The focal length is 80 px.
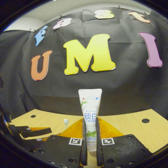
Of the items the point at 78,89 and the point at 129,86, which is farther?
the point at 78,89

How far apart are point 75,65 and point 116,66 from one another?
27.5 cm

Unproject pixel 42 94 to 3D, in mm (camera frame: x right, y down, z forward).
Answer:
(-394, 103, 621)

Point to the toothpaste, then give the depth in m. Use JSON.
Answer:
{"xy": [90, 112], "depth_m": 0.129}

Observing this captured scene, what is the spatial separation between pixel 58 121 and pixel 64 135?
465 mm

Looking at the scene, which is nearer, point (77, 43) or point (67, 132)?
point (67, 132)

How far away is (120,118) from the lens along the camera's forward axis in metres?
0.405

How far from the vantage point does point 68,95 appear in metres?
0.537

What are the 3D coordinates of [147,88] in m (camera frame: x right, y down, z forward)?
(0.412, 0.030, 0.354)

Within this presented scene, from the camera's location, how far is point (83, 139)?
6.5 centimetres

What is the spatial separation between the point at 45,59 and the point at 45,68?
0.361 feet

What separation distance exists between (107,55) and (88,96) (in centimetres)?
38.7

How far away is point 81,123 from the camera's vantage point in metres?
0.114

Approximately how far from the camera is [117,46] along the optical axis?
0.392 metres

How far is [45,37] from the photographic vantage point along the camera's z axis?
61.8 centimetres

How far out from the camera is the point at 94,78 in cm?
46.9

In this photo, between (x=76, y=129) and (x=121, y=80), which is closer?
(x=76, y=129)

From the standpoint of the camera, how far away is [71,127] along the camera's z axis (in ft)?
0.319
